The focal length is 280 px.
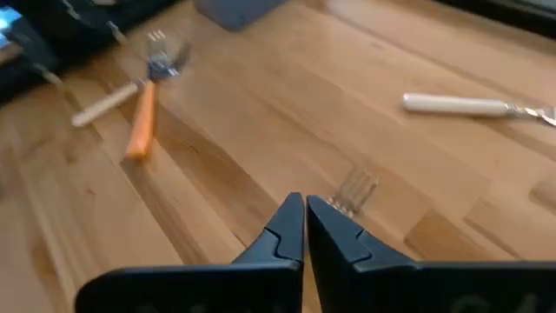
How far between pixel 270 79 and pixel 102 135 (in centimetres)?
20.1

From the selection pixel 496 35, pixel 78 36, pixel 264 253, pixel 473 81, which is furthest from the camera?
pixel 78 36

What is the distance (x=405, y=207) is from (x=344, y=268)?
7.08 inches

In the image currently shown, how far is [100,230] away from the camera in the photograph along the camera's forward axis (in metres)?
0.253

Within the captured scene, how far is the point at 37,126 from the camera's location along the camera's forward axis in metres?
0.345

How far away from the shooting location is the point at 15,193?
0.293 meters

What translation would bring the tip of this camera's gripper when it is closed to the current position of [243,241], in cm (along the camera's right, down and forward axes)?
(-4.2, 4.9, 11.8)

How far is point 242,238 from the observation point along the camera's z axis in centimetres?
22.8

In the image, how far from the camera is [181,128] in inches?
11.98

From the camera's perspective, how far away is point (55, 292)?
0.229 m

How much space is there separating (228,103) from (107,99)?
158 mm

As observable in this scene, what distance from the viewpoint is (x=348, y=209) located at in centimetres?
22.6

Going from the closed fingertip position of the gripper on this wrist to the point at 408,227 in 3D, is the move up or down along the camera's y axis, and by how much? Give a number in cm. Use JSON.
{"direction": "down", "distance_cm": 3.4}

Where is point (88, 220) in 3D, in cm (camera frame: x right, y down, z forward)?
(-18.2, 5.9, 26.1)

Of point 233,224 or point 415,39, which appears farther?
point 415,39

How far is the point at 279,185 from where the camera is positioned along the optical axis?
0.248m

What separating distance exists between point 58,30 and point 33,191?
22.7cm

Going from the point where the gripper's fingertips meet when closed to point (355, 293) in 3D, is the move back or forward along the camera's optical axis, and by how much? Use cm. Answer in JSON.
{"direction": "back", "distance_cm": 5.3}

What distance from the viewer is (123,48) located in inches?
16.06

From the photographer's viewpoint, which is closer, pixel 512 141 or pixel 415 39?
pixel 512 141

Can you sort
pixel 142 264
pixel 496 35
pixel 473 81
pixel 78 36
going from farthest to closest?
1. pixel 78 36
2. pixel 496 35
3. pixel 473 81
4. pixel 142 264

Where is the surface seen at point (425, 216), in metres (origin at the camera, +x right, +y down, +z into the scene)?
(0.108, 0.045, 0.214)

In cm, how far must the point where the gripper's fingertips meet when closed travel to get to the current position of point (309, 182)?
13.7

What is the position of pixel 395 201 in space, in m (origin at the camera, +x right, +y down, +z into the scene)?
(0.089, 0.035, 0.224)

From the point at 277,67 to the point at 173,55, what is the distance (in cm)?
15.2

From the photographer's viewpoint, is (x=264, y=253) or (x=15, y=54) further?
(x=15, y=54)

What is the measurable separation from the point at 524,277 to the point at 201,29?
1.447 feet
